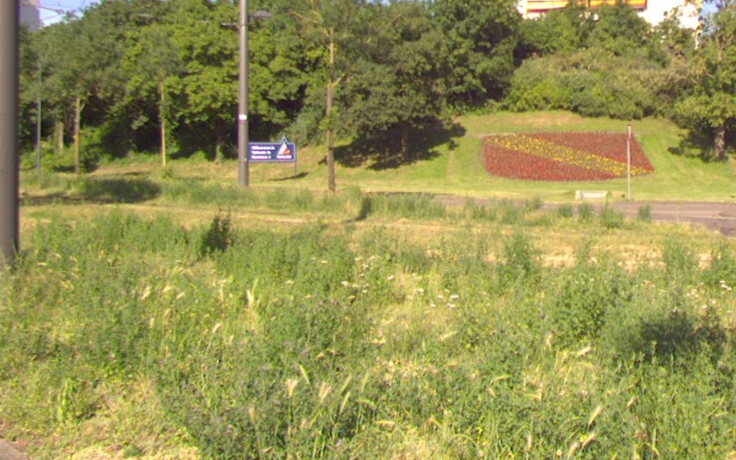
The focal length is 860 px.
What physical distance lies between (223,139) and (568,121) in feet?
87.2

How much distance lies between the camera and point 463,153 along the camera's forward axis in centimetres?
4844

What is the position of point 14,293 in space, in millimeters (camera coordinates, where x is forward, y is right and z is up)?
(7305, -2653, -439)

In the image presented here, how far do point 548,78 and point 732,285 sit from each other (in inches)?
1822

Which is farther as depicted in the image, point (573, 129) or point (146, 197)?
point (573, 129)

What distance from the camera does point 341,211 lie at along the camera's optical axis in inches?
812

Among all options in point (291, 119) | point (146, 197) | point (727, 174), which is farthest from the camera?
point (291, 119)

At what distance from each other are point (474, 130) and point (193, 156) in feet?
70.6

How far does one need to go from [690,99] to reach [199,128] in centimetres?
3695

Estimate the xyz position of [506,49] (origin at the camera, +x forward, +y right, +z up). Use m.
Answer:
(51.87, 8.44, 10.80)

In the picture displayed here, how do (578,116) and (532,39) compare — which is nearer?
(578,116)

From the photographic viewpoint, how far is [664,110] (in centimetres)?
5083

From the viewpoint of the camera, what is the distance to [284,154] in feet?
156

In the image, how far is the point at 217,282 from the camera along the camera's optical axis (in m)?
9.32

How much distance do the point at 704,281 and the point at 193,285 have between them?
520cm

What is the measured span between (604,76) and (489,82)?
7422 millimetres

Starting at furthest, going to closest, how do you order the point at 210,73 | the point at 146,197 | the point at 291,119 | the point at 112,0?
the point at 112,0 > the point at 291,119 > the point at 210,73 > the point at 146,197

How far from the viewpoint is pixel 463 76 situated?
169ft

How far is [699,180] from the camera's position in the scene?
42227 mm

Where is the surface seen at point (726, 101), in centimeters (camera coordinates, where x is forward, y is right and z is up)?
(4126, 1831, 631)

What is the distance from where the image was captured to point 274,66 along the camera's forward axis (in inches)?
2203

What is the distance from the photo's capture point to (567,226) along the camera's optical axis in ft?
58.2

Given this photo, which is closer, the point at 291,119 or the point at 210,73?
the point at 210,73
